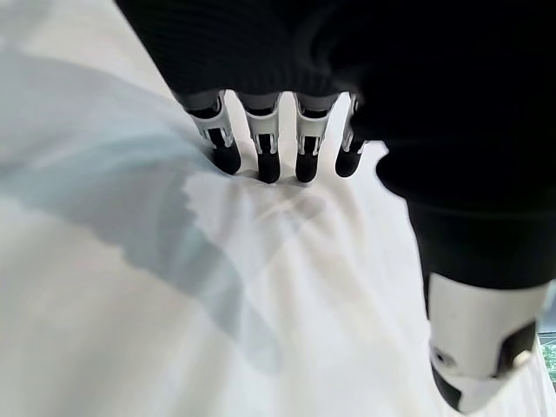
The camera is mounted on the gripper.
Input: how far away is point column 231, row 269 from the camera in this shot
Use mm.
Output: approx. 109 mm
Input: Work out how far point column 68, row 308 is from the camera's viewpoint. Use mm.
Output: approx. 84 mm
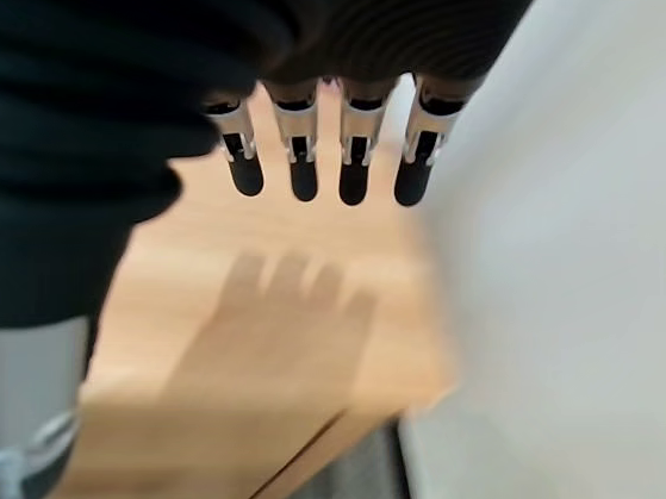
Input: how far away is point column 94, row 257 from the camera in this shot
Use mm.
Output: approx. 58 mm
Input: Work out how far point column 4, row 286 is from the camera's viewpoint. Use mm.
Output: approx. 54 mm
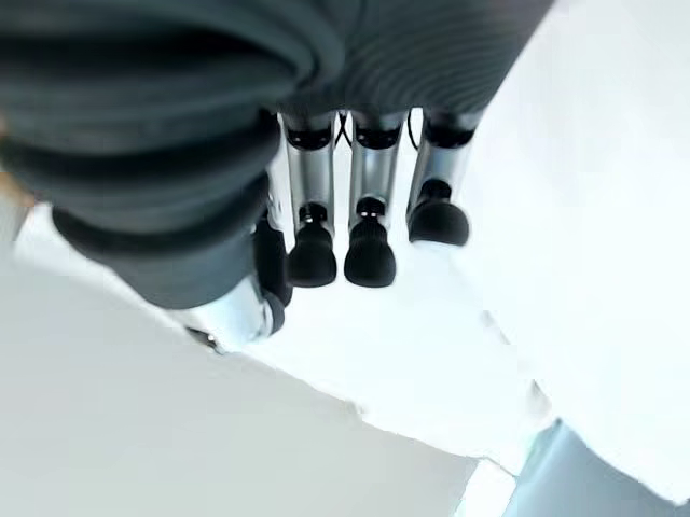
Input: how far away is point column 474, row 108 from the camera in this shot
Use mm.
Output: approx. 79 mm
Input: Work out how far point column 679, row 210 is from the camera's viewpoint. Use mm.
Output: approx. 124 mm
